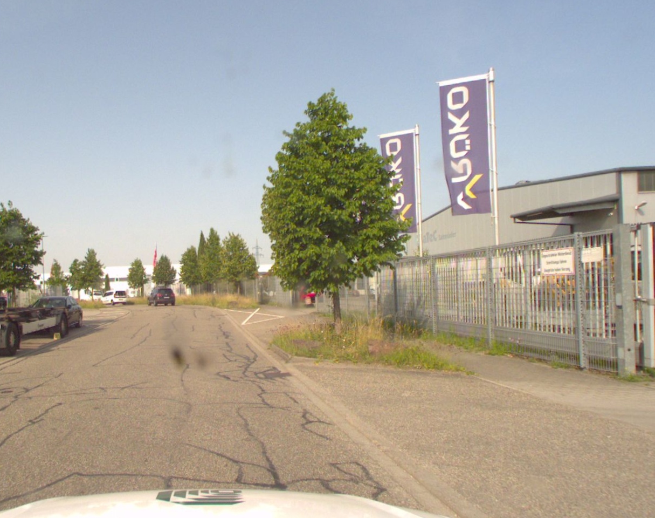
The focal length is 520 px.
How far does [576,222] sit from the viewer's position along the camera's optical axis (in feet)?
140

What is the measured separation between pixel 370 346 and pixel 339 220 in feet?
8.96

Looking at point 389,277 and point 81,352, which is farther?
point 389,277

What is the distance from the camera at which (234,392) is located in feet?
25.9

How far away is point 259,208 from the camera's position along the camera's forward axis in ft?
42.0

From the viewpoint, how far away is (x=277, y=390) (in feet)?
26.5

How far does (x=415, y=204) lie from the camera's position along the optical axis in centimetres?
1672

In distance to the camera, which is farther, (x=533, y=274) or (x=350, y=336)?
(x=350, y=336)

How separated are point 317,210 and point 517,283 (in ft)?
13.2

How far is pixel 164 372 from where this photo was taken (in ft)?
31.6

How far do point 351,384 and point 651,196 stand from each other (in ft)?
121

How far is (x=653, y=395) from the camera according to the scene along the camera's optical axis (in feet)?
24.0

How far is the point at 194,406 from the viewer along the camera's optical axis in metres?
6.86

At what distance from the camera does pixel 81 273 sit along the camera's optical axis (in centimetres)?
5214

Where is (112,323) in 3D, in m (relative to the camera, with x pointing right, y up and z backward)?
(-10.96, -3.23, -25.00)

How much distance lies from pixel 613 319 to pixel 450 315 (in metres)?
5.11

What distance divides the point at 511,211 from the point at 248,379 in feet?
145

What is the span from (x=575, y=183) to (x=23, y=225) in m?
37.2

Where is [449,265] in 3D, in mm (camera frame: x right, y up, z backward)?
(2785, -194, -14084)

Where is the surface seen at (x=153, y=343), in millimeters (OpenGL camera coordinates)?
(-5145, -2466, -14682)

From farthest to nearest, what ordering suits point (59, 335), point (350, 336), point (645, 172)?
1. point (645, 172)
2. point (59, 335)
3. point (350, 336)

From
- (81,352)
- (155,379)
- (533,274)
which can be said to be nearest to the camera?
(155,379)

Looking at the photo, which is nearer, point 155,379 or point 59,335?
point 155,379
